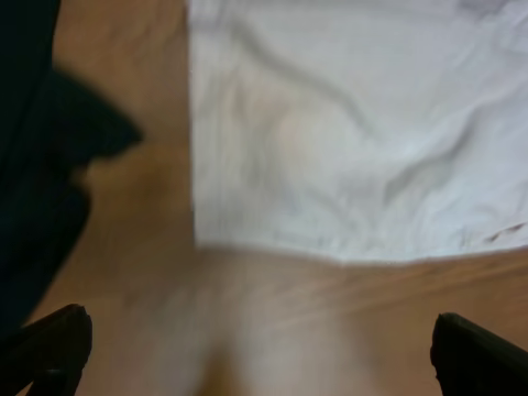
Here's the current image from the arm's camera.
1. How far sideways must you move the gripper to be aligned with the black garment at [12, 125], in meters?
left by 0.241 meters
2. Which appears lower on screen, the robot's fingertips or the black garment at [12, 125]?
the robot's fingertips
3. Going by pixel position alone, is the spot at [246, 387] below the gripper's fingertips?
yes
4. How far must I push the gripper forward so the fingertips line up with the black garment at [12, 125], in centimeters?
about 26.3 centimeters
